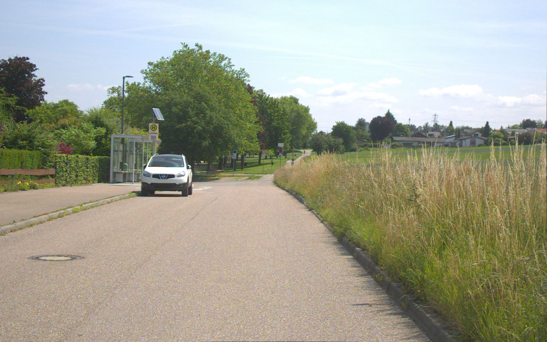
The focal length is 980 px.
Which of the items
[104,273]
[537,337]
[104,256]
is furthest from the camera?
[104,256]

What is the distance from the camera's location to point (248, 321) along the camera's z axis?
889 centimetres

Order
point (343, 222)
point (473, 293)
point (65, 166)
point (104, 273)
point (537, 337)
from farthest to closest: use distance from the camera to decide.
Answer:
point (65, 166), point (343, 222), point (104, 273), point (473, 293), point (537, 337)

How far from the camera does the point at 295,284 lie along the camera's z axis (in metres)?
11.4

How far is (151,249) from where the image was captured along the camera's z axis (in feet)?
50.7

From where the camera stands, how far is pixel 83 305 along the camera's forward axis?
385 inches

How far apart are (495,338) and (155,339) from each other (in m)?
2.94

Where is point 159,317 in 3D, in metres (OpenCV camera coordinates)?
(-1.05, 1.39, 9.09)

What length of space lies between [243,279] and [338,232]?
24.3 ft

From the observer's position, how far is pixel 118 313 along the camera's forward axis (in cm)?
931

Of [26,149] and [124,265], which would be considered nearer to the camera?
[124,265]

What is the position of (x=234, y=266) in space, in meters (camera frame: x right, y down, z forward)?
(-0.51, 1.33, 13.29)

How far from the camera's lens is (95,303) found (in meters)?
9.92

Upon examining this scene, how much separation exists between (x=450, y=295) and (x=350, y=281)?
390 centimetres

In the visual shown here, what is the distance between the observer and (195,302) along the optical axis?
10.1 m

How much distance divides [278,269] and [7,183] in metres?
19.7

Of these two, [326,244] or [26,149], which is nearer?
[326,244]

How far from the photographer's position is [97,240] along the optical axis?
16.9 meters

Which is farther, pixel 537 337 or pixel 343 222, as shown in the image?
pixel 343 222

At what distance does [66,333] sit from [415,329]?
9.90ft

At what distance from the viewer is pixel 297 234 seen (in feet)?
61.5

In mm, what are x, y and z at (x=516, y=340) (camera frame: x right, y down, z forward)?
(1485, 1041, 5926)

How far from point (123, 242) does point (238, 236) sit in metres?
2.44
